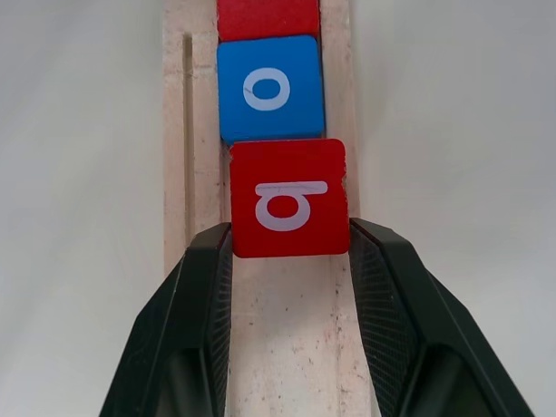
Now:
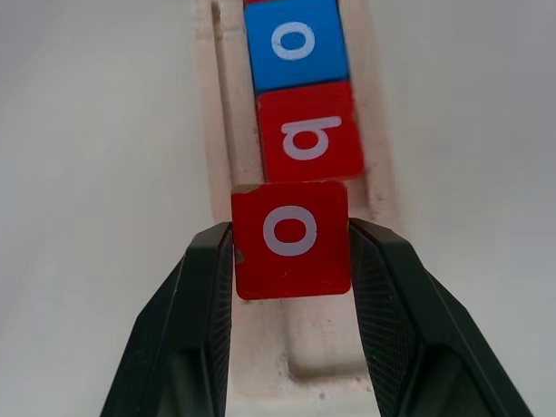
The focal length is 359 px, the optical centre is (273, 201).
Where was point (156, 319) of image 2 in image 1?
on the gripper
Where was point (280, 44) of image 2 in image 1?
[252, 92]
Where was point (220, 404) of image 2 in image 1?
on the gripper
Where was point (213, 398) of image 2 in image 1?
on the gripper
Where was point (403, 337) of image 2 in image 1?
on the gripper
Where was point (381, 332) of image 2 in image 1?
on the gripper
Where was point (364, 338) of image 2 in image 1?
on the gripper
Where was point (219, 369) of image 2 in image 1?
on the gripper
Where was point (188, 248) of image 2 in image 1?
on the gripper
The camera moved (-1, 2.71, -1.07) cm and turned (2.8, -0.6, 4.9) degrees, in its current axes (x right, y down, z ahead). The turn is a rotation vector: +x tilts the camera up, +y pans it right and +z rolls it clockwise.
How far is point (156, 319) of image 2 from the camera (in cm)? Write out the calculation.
Same point in image 1: it moves with the camera, so can't triangulate
Depth by eye ≈ 6.3 cm
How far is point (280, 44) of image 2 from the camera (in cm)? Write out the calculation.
Same point in image 1: (252, 92)
Lens distortion: small
Corrected for the turn = (252, 92) rotated by (-2.8, 0.6, -4.9) degrees = (248, 113)
Parallax in y = 113 - 44 = 69 px
Pixels from centre = 113 - 201 = -88 px
Depth = (focal length × move down - pixels from centre × move ahead) / parallax = (359 × 2.71 - (-88) × (-1.07)) / 69 = (972.89 - 94.16) / 69 = 878.73 / 69 = 12.7 cm
